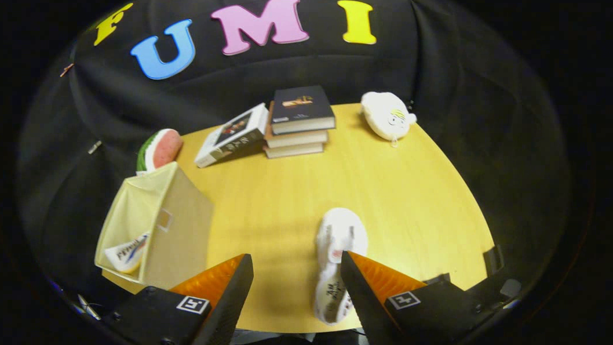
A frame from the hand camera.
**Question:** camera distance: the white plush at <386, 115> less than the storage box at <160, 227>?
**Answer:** no

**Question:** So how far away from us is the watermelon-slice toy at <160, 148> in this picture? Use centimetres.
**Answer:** about 54.5 centimetres

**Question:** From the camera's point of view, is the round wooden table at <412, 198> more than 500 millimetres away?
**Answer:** no

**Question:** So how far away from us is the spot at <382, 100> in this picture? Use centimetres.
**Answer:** about 51.4 centimetres

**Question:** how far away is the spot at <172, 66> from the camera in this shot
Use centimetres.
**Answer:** about 55.3 centimetres

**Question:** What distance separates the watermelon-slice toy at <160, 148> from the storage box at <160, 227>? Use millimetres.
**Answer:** about 482 millimetres

